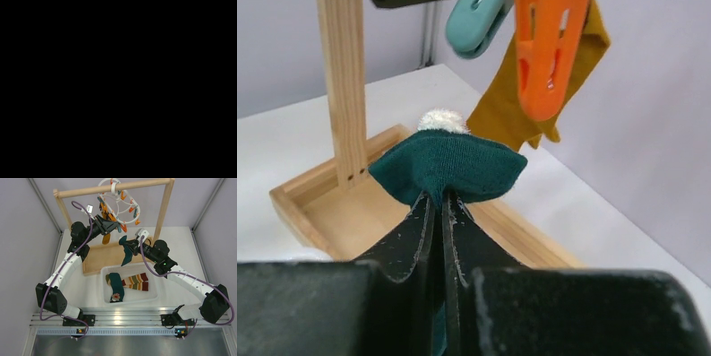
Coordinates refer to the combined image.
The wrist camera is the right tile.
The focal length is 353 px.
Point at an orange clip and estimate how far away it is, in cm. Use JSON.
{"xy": [553, 31], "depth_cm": 12.0}
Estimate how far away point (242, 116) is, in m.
0.709
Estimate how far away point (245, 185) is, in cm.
53.6
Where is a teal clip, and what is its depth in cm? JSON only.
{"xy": [483, 9], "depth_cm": 12.2}
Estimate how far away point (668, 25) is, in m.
0.454
